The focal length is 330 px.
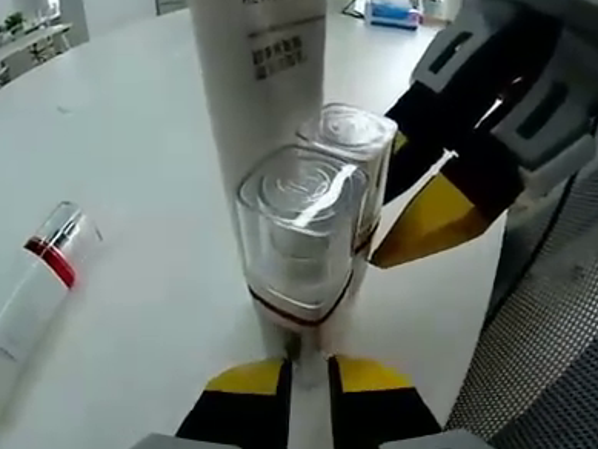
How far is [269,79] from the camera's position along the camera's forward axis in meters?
0.09

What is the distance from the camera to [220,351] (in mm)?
166

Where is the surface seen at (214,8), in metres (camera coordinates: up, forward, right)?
(0.053, 0.066, -0.021)

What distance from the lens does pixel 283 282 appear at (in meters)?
0.09

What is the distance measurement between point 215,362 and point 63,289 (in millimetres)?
113

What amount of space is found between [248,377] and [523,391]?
0.15 m

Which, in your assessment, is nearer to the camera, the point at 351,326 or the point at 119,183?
the point at 351,326

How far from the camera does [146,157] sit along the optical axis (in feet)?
0.95

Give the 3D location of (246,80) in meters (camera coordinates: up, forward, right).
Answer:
(0.039, 0.083, -0.015)

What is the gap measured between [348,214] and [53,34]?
2.56 m

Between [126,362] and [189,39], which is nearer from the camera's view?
[126,362]

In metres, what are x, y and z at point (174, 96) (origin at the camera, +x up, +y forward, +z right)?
(0.171, 0.390, -0.169)

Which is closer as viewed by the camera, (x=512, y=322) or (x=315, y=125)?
(x=315, y=125)

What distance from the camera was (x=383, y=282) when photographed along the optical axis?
19.8 cm

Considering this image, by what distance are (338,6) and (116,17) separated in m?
2.21

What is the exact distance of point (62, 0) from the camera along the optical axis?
171.9 centimetres

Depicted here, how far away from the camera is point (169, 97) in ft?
1.27

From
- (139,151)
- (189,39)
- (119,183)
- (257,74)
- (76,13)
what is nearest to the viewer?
(257,74)

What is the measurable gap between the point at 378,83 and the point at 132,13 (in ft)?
9.05

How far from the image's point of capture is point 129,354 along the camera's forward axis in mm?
159

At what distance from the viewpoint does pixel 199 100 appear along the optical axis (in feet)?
1.23

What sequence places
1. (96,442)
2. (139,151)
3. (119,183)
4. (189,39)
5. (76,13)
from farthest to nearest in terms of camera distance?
(76,13), (189,39), (139,151), (119,183), (96,442)

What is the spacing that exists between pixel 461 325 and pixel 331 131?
0.15m
